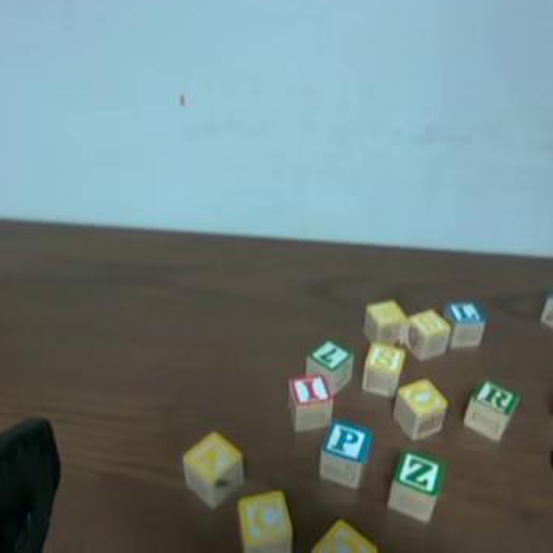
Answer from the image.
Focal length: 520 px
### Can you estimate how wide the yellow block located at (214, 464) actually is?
4.2 cm

